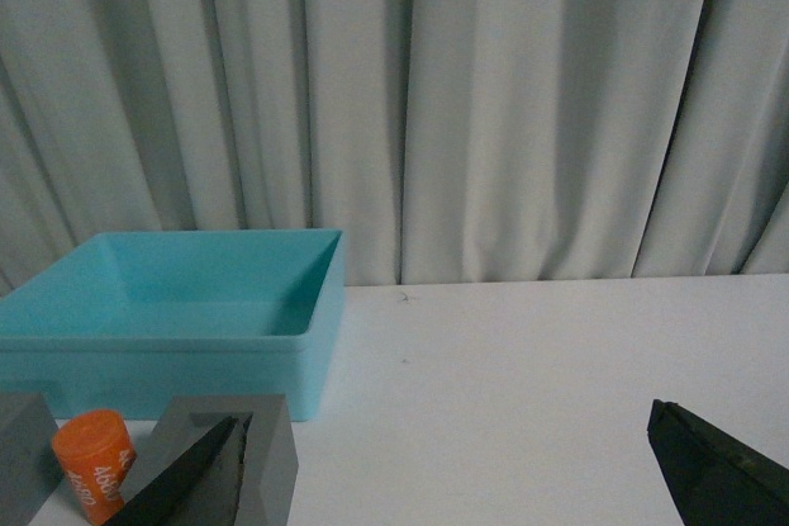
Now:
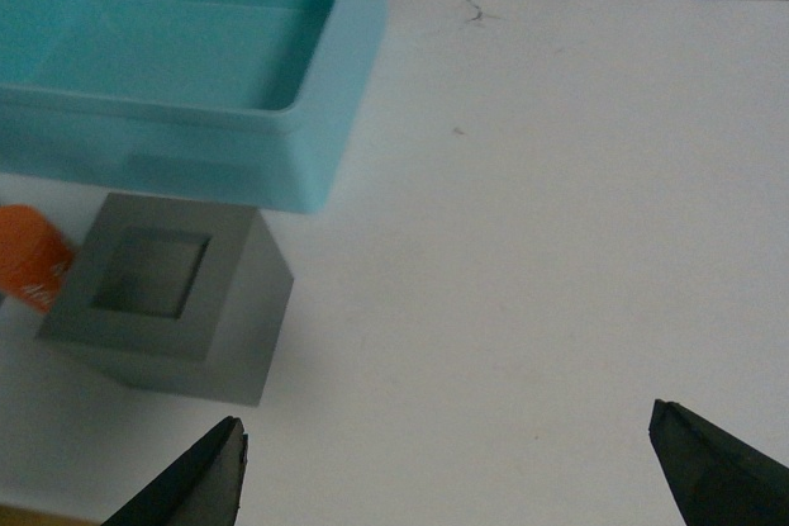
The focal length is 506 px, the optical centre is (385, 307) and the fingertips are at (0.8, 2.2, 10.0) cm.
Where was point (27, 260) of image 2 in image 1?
[106, 445]
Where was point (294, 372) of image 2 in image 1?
out of view
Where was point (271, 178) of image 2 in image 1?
[283, 390]
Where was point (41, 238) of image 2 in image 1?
[118, 430]
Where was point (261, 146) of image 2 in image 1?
[280, 363]
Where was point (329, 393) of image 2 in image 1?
out of view
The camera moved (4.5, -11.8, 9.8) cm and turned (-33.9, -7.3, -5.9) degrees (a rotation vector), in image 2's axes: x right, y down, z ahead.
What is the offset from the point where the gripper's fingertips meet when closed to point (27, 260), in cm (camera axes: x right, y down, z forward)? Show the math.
Match in image 1: (106, 445)
Lens distortion: small
Corrected for the turn = (106, 445) rotated by (33.9, 7.3, 5.9) degrees = (182, 111)
Disparity in x = 182 - 27 = 155 px
Pixels from centre = 182 - 385 = -203 px
Depth = (focal length * move right - pixels from centre * move ahead) / disparity = (506 * 4.5 - (-203) * 9.8) / 155 = (2277 - (-1989.4)) / 155 = 4266.4 / 155 = 27.5 cm
Right of the camera ≈ -19.7 cm
Down from the camera ≈ -2.6 cm
From the fingertips = (right, down, depth) - fingertips = (-19.7, -2.6, 27.5) - (0.8, 2.2, 10.0) = (-20.5, -4.8, 17.5) cm
Is that point where the fingertips would close? no
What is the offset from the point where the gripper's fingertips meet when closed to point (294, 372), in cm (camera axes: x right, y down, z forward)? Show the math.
Match in image 1: out of view, so can't triangulate
Estimated depth ≈ 31.9 cm
Right of the camera = (x - centre x) * depth / focal length = (294 - 385) * 31.9 / 506 = -5.7 cm
Down from the camera = (y - centre y) * depth / focal length = (372 - 307) * 31.9 / 506 = 4.1 cm
From the fingertips = (right, down, depth) - fingertips = (-5.7, 4.1, 31.9) - (0.8, 2.2, 10.0) = (-6.5, 1.9, 21.9) cm
Is that point where the fingertips would close? no
